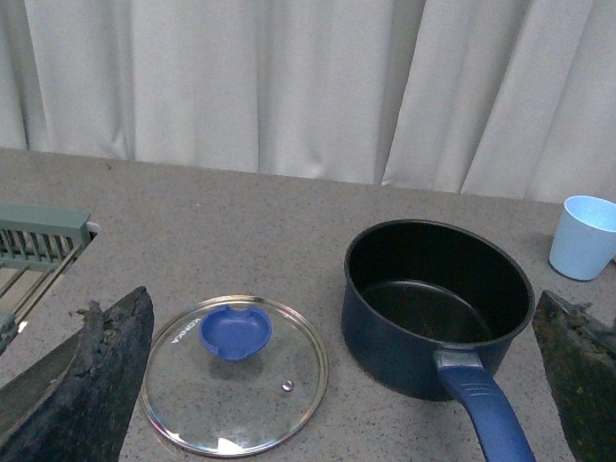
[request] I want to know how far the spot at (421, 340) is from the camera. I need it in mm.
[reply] 357 mm
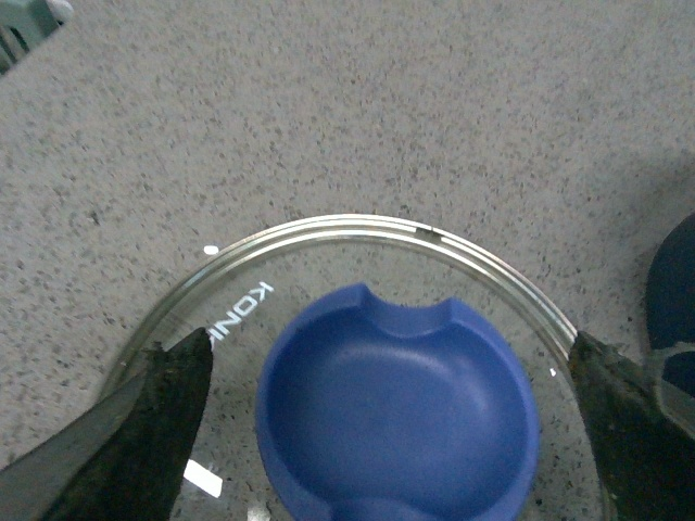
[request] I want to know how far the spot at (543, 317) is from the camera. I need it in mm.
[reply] 160 mm
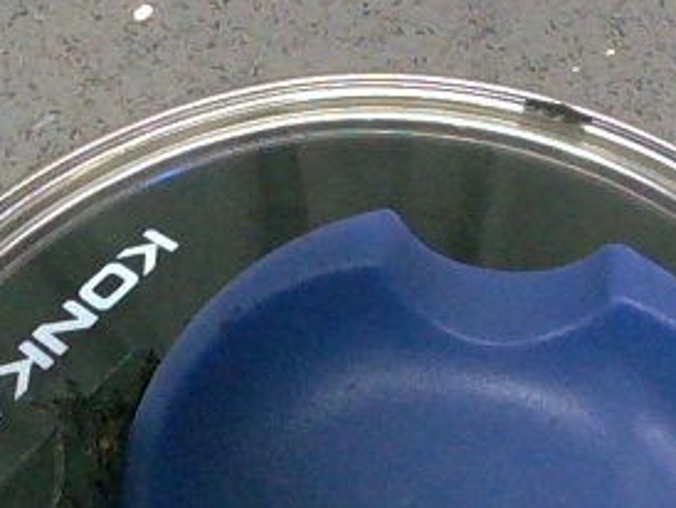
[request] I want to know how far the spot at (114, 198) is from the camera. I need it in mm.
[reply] 145 mm
